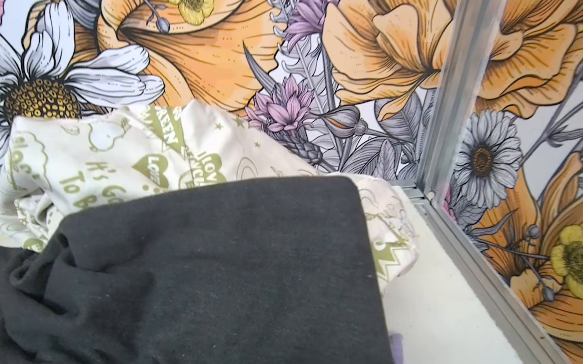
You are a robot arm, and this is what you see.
For this image, determine the depth of point [88, 115]. -> 434 millimetres
Distance from point [88, 115] to point [436, 159]? -> 513 millimetres
Need depth of point [330, 221] from the camera. -> 178 millimetres
Estimate the extra distance from the camera to point [564, 293] compared with point [391, 232]. -> 91 millimetres
Report the depth value at point [38, 67]. -> 402 millimetres
